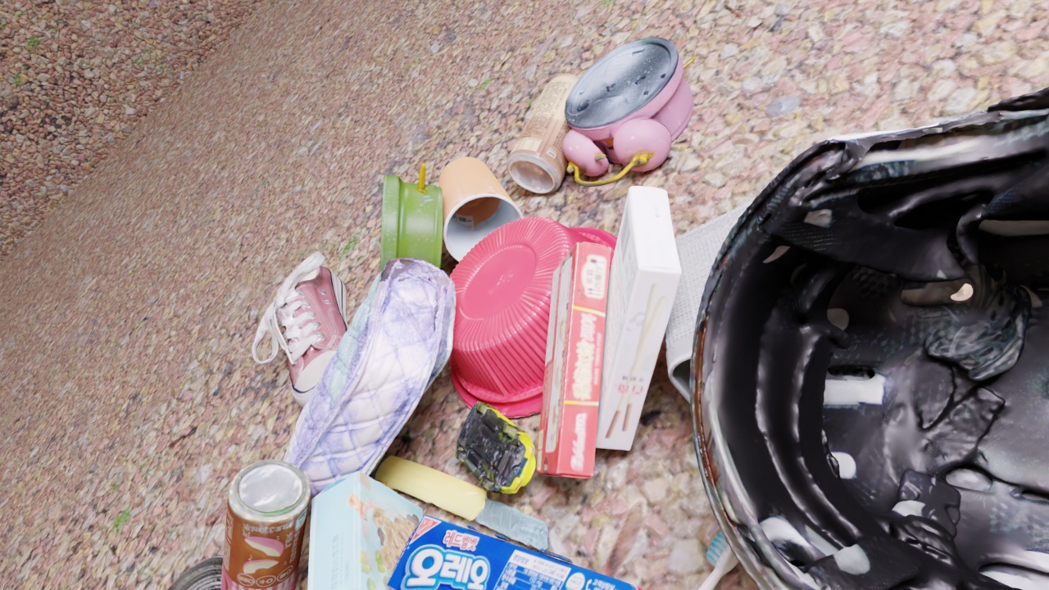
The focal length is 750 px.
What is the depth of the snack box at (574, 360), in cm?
51.4
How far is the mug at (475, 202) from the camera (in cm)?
75.7
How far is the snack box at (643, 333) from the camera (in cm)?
48.4
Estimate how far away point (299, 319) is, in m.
0.76
